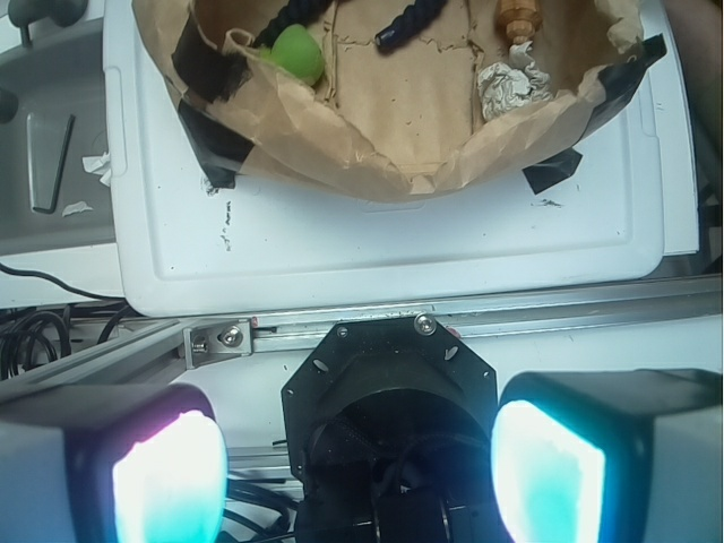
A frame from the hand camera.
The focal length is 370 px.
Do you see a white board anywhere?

Yep.

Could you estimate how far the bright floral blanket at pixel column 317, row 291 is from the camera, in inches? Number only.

Not in frame.

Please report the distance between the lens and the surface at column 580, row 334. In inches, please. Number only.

9.9

